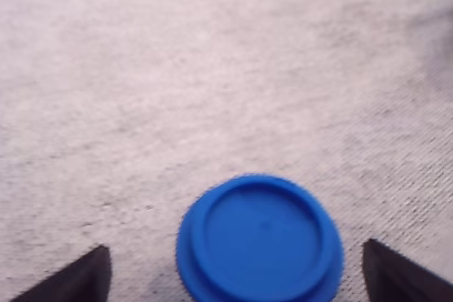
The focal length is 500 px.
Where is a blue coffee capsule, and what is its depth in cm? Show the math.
Pixel: (260, 260)
Endpoints: (191, 297), (331, 221)
Size in the image = √((331 − 191)² + (297 − 221)²) = 159 px
Physical size ≈ 3.4 cm
Depth = focal length × physical size ÷ size in the image = 500 × 3.4 ÷ 159 = 10.7 cm
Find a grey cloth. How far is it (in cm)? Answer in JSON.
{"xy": [133, 42], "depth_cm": 20.7}
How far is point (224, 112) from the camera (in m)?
0.183
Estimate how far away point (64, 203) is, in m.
0.155
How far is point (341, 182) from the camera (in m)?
0.164
